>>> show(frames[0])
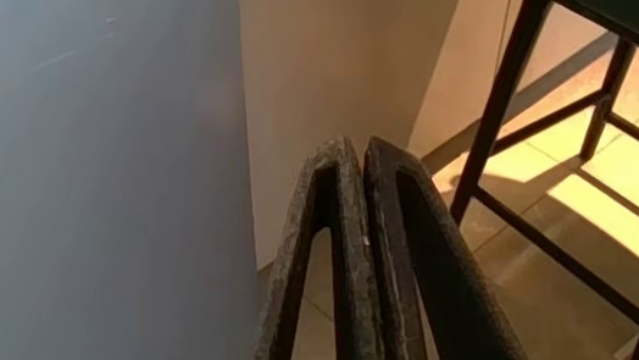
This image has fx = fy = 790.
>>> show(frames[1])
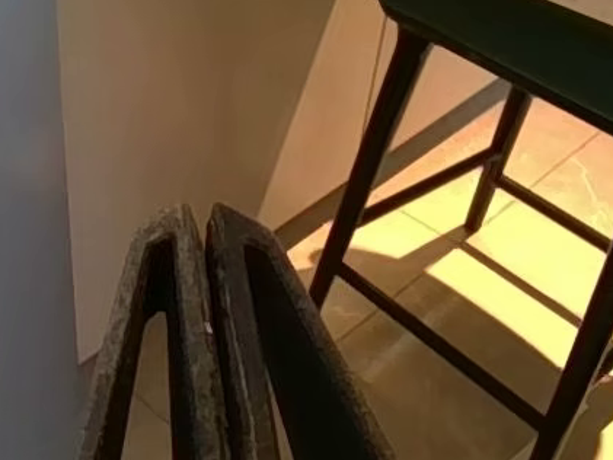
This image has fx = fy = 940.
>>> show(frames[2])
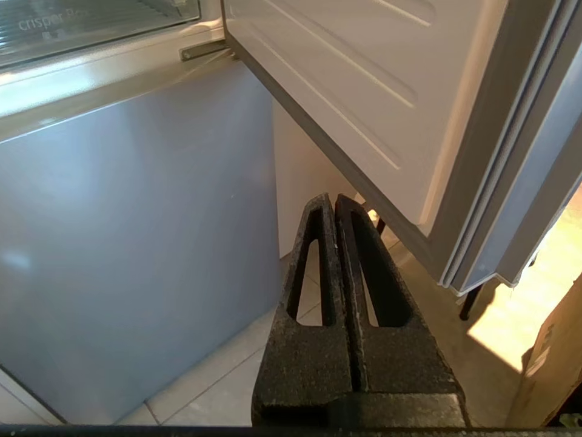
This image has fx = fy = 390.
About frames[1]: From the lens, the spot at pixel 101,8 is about 96 cm away.
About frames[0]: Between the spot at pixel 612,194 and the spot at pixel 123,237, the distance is 112 cm.
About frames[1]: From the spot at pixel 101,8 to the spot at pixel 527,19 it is 42 cm.
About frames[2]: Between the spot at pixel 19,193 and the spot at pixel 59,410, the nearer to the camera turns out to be the spot at pixel 19,193.
